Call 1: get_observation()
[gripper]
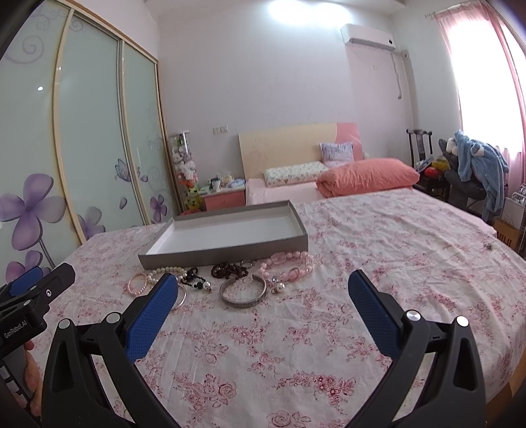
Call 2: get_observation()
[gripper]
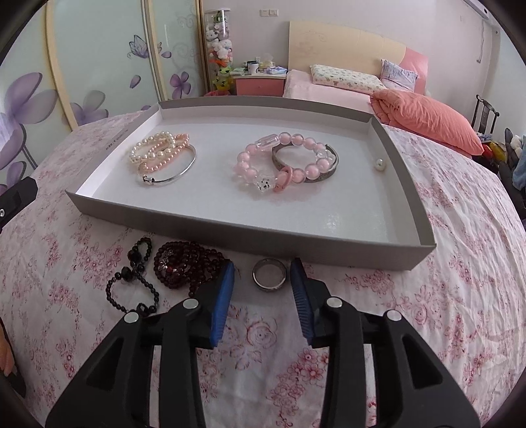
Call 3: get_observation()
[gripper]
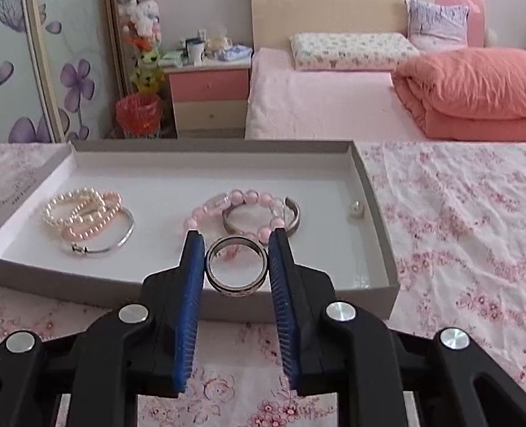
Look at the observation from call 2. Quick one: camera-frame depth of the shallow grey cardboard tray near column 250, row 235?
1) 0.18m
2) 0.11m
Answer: 2
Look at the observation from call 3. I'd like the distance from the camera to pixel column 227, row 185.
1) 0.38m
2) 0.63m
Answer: 1
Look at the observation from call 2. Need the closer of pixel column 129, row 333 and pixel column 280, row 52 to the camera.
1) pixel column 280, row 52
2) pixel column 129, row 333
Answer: 2
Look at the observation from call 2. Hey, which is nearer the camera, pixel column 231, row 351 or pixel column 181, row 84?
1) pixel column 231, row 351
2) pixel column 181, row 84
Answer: 1
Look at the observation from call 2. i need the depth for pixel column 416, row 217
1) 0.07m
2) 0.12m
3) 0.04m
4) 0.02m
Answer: 2
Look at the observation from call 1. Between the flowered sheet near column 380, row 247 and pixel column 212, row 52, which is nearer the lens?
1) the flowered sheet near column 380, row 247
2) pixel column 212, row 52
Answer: 1
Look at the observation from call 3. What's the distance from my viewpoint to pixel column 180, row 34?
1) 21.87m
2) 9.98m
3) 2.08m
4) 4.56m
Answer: 3
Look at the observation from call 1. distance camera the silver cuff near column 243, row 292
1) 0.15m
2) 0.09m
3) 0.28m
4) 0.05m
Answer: 3
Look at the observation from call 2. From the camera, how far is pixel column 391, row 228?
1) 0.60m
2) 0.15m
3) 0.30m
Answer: 2
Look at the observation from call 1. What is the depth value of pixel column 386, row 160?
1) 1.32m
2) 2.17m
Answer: 1
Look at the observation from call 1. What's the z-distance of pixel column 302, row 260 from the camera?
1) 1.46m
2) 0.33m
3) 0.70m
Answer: 2
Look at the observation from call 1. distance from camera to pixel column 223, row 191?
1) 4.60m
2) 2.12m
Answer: 2
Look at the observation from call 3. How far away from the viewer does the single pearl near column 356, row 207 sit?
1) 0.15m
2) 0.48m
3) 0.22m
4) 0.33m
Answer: 4
